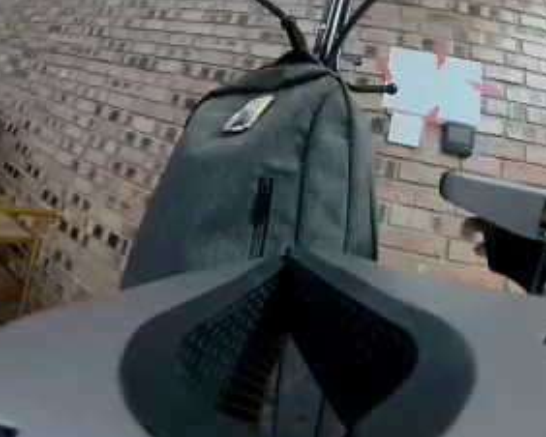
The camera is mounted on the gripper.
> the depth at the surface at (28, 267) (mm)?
Roughly 1055 mm from the viewpoint.
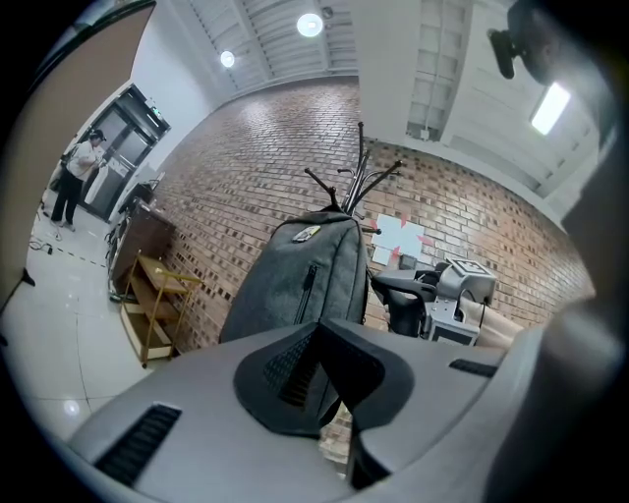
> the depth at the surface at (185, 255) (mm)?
Roughly 1065 mm from the viewpoint.
